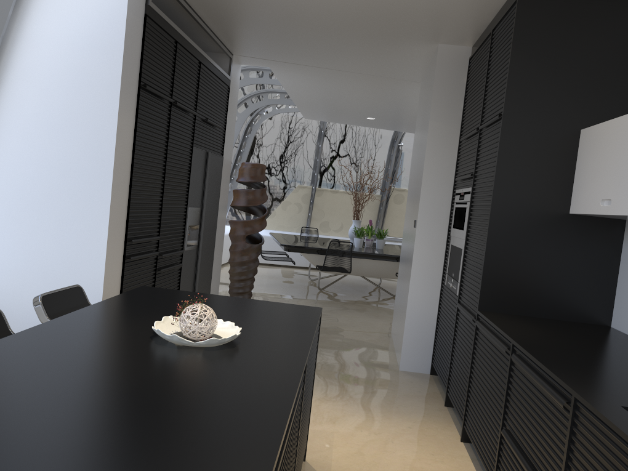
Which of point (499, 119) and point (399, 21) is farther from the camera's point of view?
point (399, 21)

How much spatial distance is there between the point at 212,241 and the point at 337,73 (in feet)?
7.75

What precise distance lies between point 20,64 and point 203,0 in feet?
4.92

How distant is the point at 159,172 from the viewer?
4228mm

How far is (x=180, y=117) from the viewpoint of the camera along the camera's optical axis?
454cm

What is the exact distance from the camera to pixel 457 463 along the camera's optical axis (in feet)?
10.4

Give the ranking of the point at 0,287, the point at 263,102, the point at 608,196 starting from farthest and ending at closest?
the point at 263,102 → the point at 0,287 → the point at 608,196

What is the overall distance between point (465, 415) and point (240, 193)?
4173mm

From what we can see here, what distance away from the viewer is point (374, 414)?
149 inches

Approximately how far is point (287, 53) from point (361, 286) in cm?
522

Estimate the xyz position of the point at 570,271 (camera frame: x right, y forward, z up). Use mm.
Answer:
(1588, 3381, -225)

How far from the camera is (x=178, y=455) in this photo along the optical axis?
1.16m

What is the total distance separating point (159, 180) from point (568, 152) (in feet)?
9.53

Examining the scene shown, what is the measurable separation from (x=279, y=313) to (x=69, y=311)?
1.03m

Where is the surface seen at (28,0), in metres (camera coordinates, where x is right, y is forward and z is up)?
(-1.82, 3.47, 1.49)

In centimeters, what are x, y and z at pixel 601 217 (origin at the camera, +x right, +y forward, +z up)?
(177, 335, 11)

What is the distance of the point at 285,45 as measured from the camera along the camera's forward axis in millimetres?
5298

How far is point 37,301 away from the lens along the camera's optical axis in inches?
99.1

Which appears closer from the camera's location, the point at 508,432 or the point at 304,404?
the point at 304,404

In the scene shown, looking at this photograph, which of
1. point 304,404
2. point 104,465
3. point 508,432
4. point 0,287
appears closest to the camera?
point 104,465

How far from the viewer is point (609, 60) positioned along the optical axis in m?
3.30

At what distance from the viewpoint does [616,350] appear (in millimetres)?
2700

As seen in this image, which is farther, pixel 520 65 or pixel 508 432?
pixel 520 65
